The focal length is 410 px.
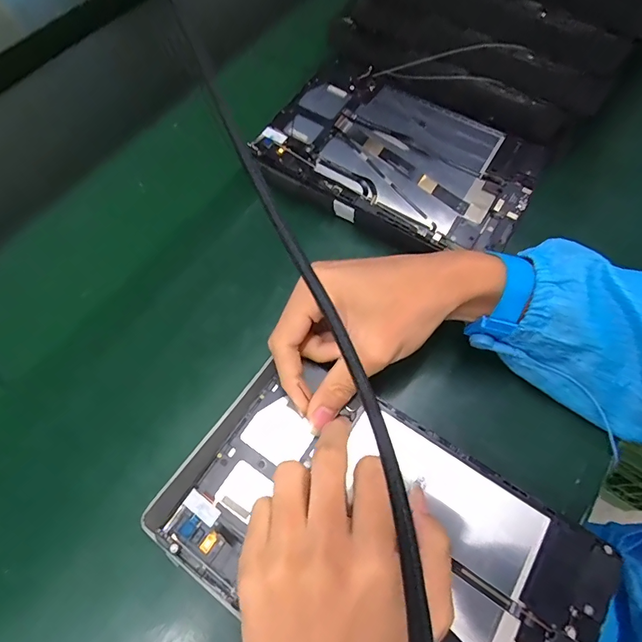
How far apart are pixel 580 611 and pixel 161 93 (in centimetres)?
90.4

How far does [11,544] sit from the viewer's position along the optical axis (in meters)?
0.28

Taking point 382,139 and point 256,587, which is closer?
point 256,587

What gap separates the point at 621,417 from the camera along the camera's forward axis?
291mm

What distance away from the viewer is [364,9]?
1.264ft

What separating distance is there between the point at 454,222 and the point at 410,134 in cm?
10.5

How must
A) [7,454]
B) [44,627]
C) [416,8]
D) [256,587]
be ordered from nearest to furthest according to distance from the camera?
1. [256,587]
2. [44,627]
3. [7,454]
4. [416,8]

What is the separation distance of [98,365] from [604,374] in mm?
378

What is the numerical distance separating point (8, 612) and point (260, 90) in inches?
22.20

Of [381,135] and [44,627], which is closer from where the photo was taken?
[44,627]

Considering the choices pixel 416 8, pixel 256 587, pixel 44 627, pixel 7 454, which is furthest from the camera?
pixel 416 8

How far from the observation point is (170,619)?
0.851 ft

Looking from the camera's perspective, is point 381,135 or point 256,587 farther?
point 381,135

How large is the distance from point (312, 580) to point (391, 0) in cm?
46.2

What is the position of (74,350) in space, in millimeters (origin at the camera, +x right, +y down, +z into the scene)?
(-206, 25, 343)

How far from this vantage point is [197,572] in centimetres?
24.6

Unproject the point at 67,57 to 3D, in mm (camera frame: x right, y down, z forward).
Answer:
(-428, -445, 692)

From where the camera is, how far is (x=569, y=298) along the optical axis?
0.840 feet

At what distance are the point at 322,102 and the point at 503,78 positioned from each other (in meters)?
0.16

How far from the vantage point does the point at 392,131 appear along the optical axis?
1.271 feet

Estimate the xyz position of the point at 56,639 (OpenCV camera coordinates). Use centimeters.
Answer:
(-16.5, 19.9, 25.6)

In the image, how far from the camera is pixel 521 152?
374mm

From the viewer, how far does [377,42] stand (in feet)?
1.31
